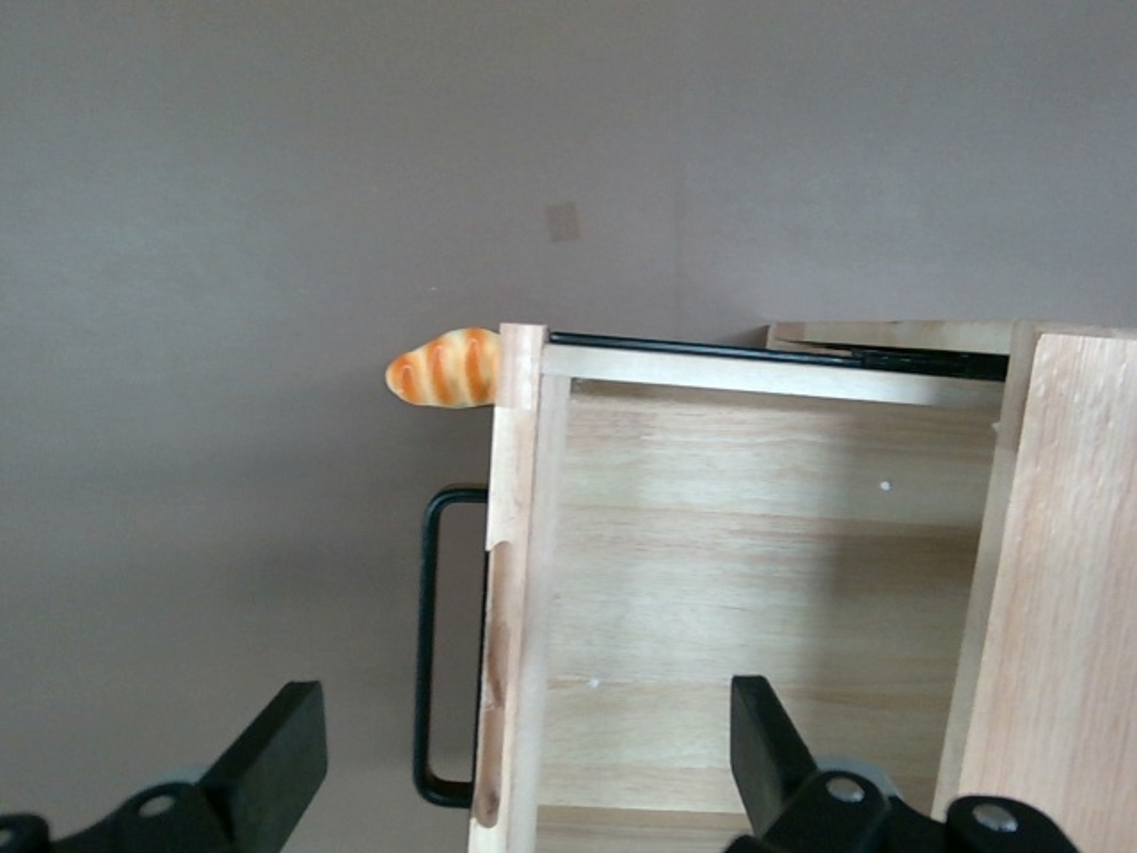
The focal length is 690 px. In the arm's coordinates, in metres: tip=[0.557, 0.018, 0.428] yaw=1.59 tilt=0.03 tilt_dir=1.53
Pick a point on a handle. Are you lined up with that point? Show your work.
Handle: at (445, 791)
Where the gripper would land: (532, 518)
Gap right in the picture ≈ -0.050 m
Gap up in the picture ≈ -0.167 m
Picture right, in the arm's axes = (cos(yaw), sin(yaw)) = (cos(1.59), sin(1.59)) = (-0.019, 1.000)
Picture up, in the arm's axes = (-sin(yaw), cos(yaw)) = (-1.000, -0.019)
Move = gap right * picture right + gap up * picture up = -0.050 * (-0.019, 1.000) + (-0.167) * (-1.000, -0.019) = (0.168, -0.047) m
Target = tip + move = (0.557, 0.018) + (0.168, -0.047) = (0.725, -0.029) m
Distance to move = sqrt(0.168^2 + (-0.047)^2) = 0.174 m
Lined up (within 0.02 m)? 0.174 >= 0.02, so no
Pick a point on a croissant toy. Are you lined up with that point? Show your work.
Croissant toy: at (452, 372)
Where the gripper would land: (532, 518)
Gap right in the picture ≈ -0.067 m
Gap up in the picture ≈ 0.039 m
Picture right, in the arm's axes = (cos(yaw), sin(yaw)) = (cos(1.59), sin(1.59)) = (-0.019, 1.000)
Picture up, in the arm's axes = (-sin(yaw), cos(yaw)) = (-1.000, -0.019)
Move = gap right * picture right + gap up * picture up = -0.067 * (-0.019, 1.000) + 0.039 * (-1.000, -0.019) = (-0.038, -0.068) m
Target = tip + move = (0.557, 0.018) + (-0.038, -0.068) = (0.519, -0.050) m
Distance to move = sqrt((-0.038)^2 + (-0.068)^2) = 0.078 m
Lined up (within 0.02 m)? 0.078 >= 0.02, so no
